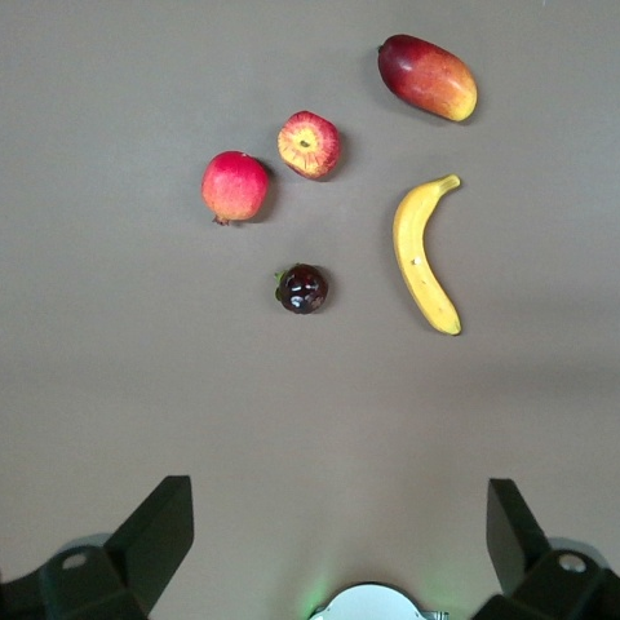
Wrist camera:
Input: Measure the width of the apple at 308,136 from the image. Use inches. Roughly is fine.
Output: 3 inches
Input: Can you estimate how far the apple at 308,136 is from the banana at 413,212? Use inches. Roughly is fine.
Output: 6 inches
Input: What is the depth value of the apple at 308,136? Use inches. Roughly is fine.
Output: 22 inches
